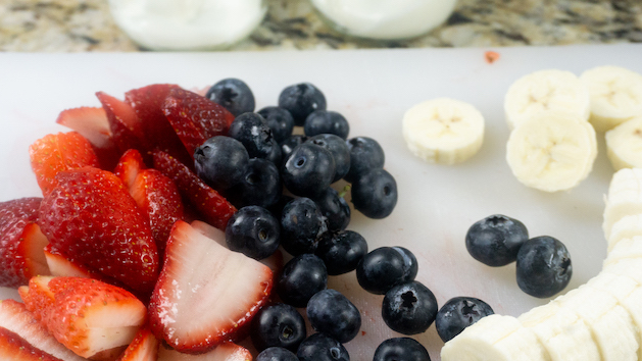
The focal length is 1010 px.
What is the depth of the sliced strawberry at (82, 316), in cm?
30.3
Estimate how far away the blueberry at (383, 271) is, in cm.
33.1
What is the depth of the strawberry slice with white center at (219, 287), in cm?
31.6
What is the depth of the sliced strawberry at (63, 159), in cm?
34.1
